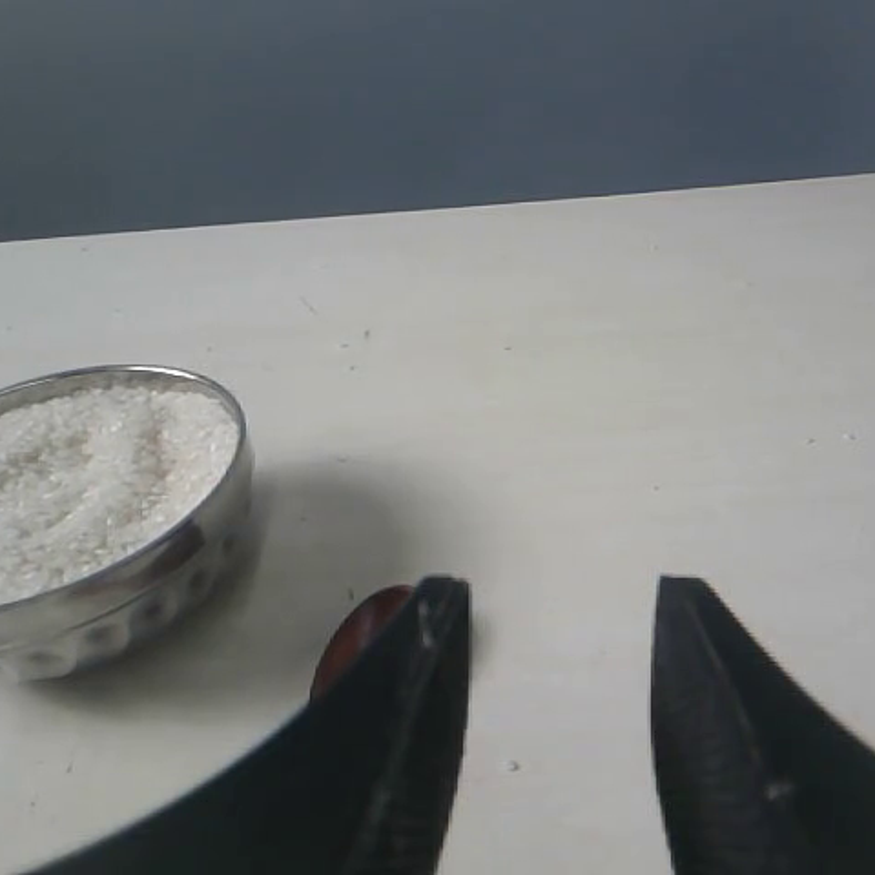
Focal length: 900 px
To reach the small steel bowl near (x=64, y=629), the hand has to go left.
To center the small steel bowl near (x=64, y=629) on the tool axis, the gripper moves 155 mm to the left and 94 mm down.
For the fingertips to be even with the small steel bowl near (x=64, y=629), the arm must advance 140 mm.
